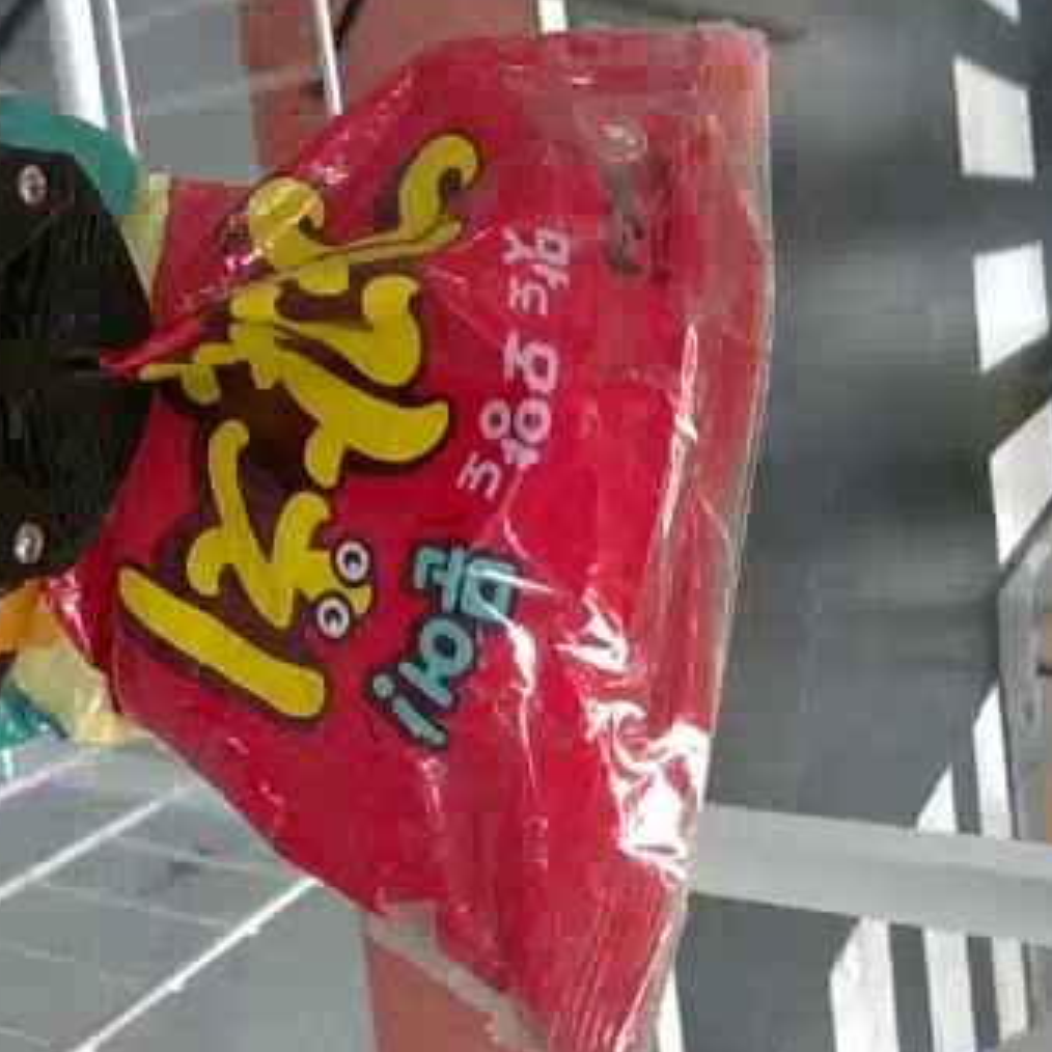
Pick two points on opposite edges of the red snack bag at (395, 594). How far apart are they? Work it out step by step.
Real span: about 12.9 cm
Edges: (351, 894), (477, 44)
Apparent span = sqrt((477 - 351)^2 + (894 - 44)^2) = 859 px
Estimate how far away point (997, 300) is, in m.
5.768
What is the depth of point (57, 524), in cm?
16.4
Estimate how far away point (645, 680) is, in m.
0.168
